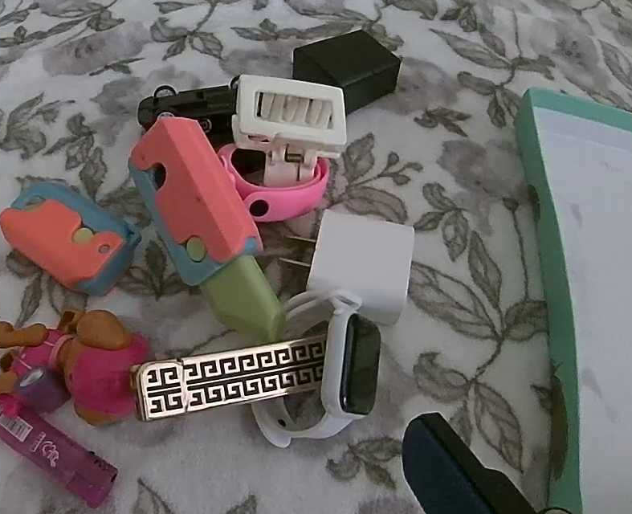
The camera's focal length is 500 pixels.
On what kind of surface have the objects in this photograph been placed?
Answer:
The objects are lying on a soft, light-coloured fabric.
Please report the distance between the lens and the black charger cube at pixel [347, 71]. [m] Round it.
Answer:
0.26 m
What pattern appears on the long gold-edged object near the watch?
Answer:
It bears a repeating Greek key pattern of angular, interlocking lines.
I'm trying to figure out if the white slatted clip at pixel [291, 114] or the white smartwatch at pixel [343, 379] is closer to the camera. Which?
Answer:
The white smartwatch
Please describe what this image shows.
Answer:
The image shows an assortment of small items, including a white smartwatch, a white charger plug, coral and blue plastic objects, a pink band, a black box and a small toy figure, gathered beside a white item with a teal-green border.
